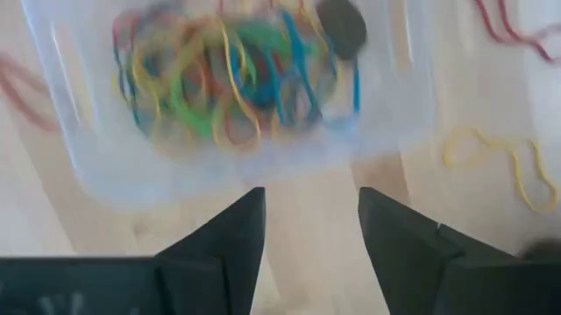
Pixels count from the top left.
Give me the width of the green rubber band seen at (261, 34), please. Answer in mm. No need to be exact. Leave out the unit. 19
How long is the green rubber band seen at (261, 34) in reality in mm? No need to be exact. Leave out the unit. 41
